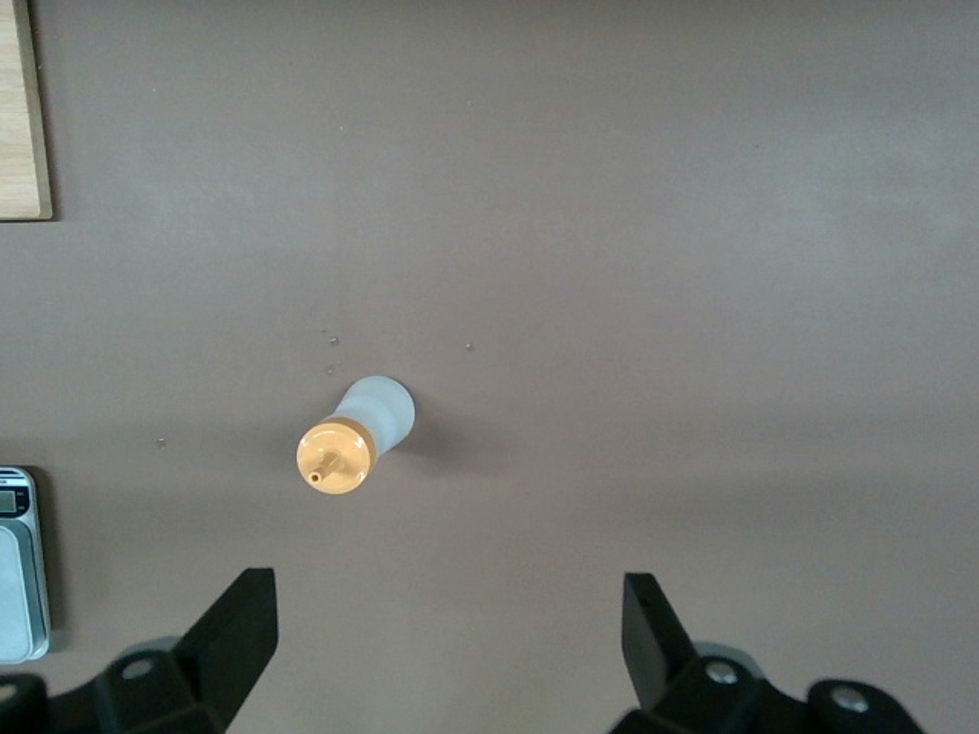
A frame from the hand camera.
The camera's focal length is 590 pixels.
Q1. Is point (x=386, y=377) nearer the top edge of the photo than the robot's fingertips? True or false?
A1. True

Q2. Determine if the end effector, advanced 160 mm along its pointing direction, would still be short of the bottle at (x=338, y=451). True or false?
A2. True

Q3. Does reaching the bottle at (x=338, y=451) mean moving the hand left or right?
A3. left

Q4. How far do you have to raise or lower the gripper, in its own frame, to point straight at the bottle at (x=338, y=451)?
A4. Down by 27 mm

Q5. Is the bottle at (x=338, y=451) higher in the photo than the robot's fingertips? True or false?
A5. True

